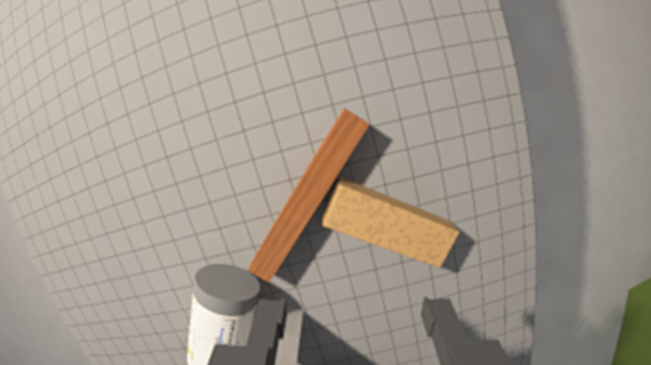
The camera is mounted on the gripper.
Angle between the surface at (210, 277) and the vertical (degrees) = 0°
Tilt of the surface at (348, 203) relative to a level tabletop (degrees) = 0°
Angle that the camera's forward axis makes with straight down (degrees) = 14°
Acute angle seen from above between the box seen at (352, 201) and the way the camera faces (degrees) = 72°
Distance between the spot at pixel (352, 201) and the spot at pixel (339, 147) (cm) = 3.9 cm
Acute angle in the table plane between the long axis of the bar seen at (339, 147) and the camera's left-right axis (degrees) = 59°
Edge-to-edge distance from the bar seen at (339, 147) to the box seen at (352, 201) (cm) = 0.5 cm
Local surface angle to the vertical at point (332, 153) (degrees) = 90°
